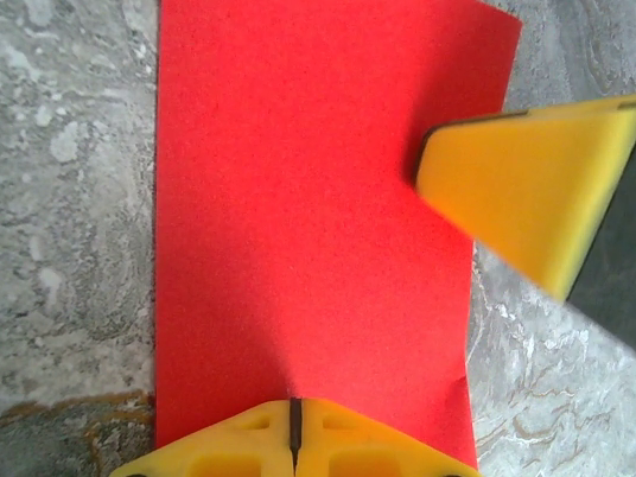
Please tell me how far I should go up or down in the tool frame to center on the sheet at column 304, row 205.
Up 1.6 inches.

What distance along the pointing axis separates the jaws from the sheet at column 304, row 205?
0.6 inches.

